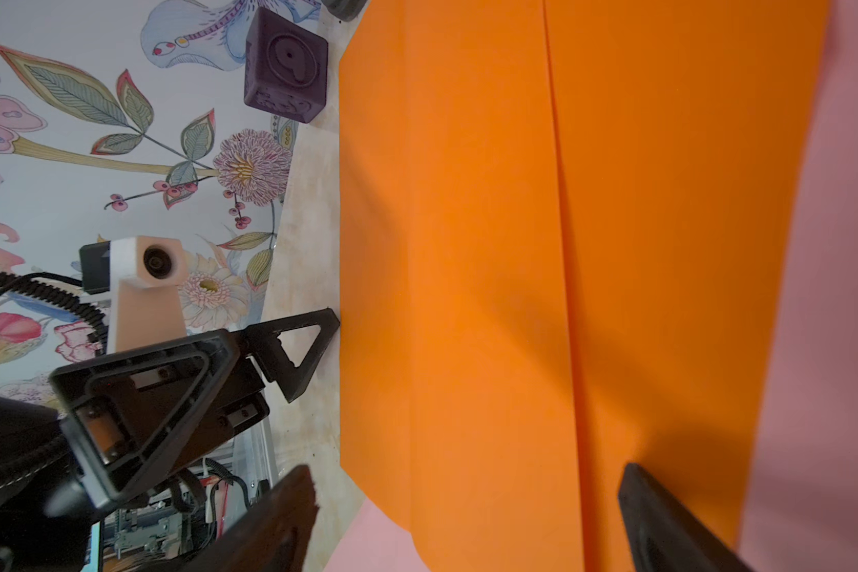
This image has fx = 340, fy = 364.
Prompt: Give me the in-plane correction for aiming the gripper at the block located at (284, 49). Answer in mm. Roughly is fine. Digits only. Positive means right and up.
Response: (-151, 130)

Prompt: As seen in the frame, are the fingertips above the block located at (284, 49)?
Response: nope

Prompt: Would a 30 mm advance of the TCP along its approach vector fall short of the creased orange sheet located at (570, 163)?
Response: yep

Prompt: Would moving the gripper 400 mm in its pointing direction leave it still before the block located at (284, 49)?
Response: nope

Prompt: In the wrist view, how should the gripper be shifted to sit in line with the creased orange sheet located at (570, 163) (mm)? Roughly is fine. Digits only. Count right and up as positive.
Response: (32, 74)

